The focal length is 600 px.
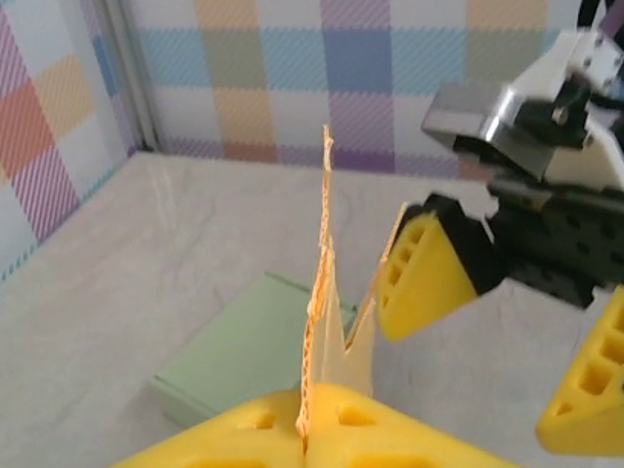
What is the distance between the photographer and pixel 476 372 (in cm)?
50.7

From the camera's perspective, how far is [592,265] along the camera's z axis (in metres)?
0.261

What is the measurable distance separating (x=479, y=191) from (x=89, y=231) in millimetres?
470

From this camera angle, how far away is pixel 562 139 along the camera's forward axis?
22.7 centimetres

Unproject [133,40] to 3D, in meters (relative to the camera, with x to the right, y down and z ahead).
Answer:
(-0.252, -0.274, 0.828)

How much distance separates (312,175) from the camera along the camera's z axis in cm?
77.6

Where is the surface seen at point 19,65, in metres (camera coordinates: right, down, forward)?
(-0.341, -0.197, 0.678)

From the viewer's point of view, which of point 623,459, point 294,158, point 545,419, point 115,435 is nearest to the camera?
point 545,419

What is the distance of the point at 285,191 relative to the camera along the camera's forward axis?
2.467 ft

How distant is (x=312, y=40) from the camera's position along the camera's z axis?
76.3 cm

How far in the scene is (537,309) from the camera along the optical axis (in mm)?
554

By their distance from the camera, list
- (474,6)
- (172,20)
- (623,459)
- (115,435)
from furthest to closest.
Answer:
1. (172,20)
2. (474,6)
3. (115,435)
4. (623,459)

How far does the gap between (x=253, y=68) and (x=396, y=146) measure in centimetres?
22.4

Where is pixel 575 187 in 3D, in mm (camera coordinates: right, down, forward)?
(115, -21, 262)

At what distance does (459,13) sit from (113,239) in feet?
1.587

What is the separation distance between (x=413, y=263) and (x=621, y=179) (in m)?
0.100

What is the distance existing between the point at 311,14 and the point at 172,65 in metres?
0.230

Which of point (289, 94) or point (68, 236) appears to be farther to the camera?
point (289, 94)

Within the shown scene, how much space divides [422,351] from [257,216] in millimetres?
273

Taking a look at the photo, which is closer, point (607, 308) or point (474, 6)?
point (607, 308)

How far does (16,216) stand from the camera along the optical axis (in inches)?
27.57

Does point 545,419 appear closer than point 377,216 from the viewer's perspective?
Yes

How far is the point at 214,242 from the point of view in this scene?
68.4 centimetres
